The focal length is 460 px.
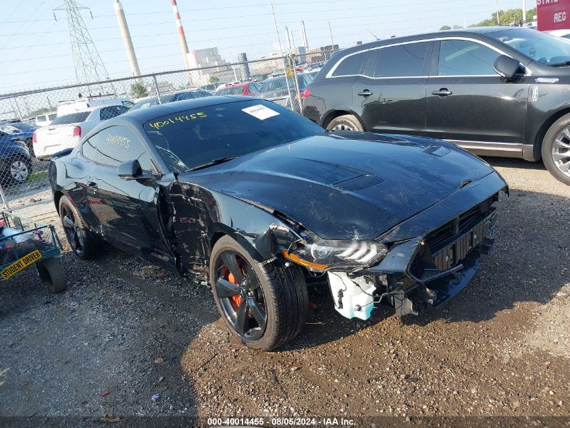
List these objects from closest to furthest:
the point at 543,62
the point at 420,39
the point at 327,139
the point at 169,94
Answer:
the point at 327,139
the point at 543,62
the point at 420,39
the point at 169,94

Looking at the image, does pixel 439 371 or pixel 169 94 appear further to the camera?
pixel 169 94

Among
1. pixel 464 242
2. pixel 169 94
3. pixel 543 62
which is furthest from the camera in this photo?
pixel 169 94

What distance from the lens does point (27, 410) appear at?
290cm

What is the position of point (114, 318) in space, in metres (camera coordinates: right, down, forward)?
(-1.43, 0.88, 3.88)

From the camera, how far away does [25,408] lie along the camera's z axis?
2.93m

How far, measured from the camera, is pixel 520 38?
5.62 metres

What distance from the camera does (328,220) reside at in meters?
2.48

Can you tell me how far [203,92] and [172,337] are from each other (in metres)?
12.2

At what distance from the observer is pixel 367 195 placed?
2.62m

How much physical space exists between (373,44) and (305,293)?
17.1 feet

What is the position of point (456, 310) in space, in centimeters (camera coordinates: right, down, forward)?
(116, 64, 311)

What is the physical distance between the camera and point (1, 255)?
14.4 feet

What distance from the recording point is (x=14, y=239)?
4.49 meters

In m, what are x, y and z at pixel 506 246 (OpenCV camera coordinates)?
(1.86, 0.27, 3.88)

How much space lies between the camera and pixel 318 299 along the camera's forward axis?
3.32 metres

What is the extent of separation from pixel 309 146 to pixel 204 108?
3.49 ft

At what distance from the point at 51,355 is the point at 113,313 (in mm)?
607

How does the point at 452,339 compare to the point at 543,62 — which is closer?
the point at 452,339

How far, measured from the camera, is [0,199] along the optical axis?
1042 cm

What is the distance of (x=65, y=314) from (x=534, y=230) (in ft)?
14.0

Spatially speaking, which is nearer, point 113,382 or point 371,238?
point 371,238

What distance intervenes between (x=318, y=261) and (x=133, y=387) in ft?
4.97
